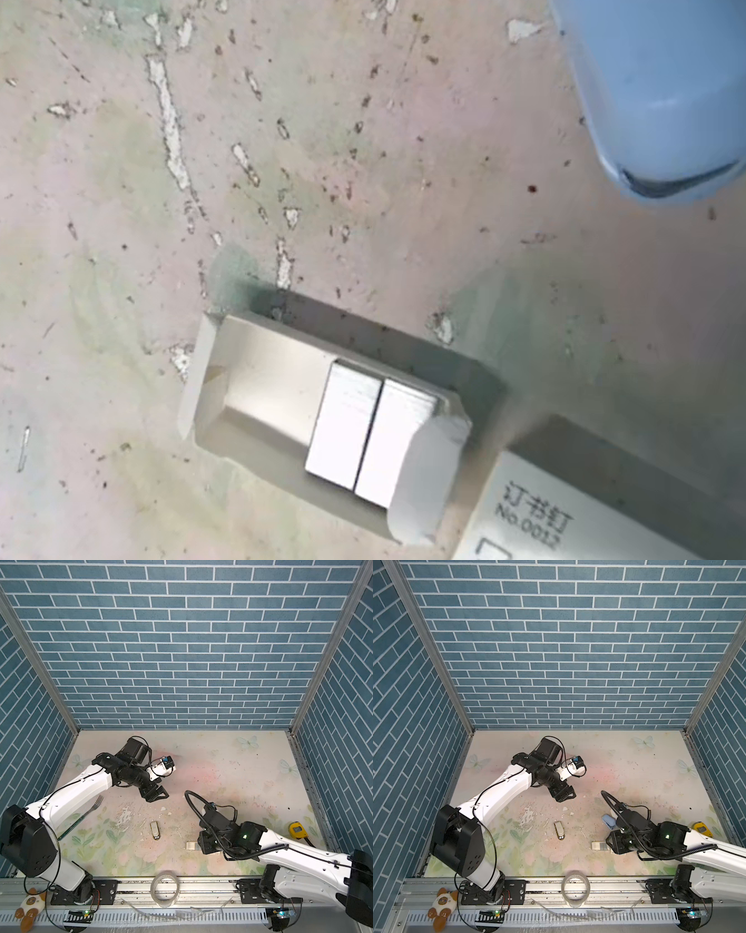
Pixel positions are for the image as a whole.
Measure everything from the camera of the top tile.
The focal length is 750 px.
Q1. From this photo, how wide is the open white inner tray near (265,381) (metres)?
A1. ~0.035 metres

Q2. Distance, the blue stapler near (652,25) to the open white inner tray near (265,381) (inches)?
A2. ~4.4 inches

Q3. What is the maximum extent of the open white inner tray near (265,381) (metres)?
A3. ~0.062 metres

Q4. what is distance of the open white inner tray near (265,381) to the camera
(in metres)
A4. ~0.181 metres

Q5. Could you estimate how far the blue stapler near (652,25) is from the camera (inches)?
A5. ~4.5 inches

